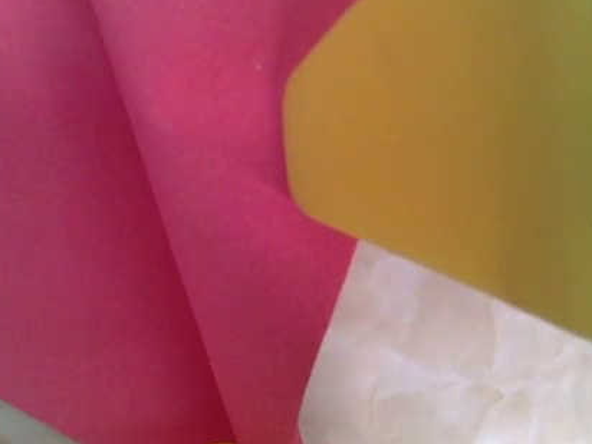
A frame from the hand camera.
Q: Estimate the camera's range to the sheet @ 43,132.
Options: 8.8 cm | 4.1 cm
A: 8.8 cm
Q: I'm wondering how far the surface at 38,436 is from the sheet @ 43,132.
Options: 4.9 cm | 7.7 cm
A: 4.9 cm
Q: need distance the surface at 178,372 to the surface at 104,329
A: 1.5 cm
Q: I'm trying to figure out if the surface at 542,411 or the surface at 38,436 is closer to the camera. Which?
Options: the surface at 38,436 | the surface at 542,411
A: the surface at 38,436
Q: How far from the camera would you say the surface at 104,329 is?
Options: 3.0 cm | 9.2 cm | 5.2 cm | 16.1 cm
A: 9.2 cm
